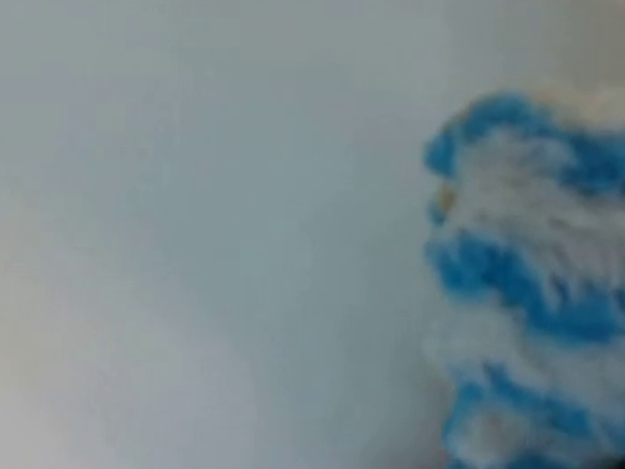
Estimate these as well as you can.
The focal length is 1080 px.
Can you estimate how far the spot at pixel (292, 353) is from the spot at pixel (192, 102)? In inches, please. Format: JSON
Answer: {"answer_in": 1.5}
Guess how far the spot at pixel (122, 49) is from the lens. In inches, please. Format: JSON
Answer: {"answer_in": 6.0}
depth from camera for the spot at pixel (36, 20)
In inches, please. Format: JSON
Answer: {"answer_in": 6.1}
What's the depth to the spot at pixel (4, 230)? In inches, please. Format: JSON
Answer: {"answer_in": 6.2}
